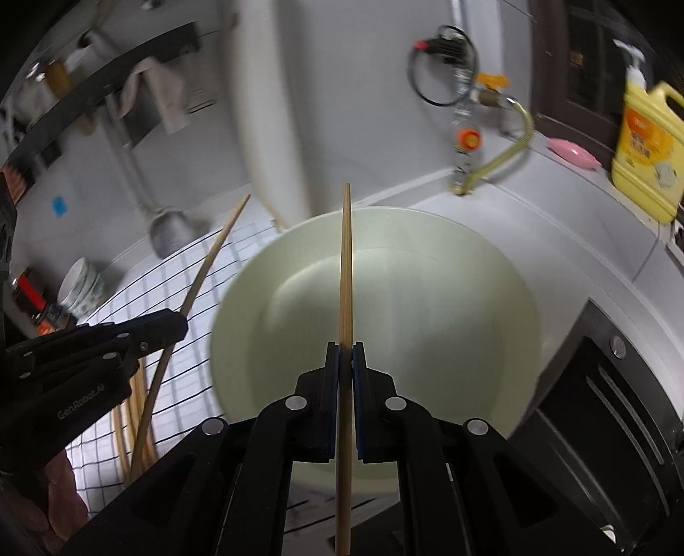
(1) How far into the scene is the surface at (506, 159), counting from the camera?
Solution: 12.1 inches
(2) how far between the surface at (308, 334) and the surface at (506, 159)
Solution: 14.9 inches
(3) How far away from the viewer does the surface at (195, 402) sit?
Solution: 9.8 inches
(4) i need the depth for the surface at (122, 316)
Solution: 13.8 inches
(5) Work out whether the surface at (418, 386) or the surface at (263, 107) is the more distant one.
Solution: the surface at (263, 107)
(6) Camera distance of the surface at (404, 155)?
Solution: 14.6 inches
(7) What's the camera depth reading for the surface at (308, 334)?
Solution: 10.4 inches
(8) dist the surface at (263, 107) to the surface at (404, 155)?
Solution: 8.9 inches
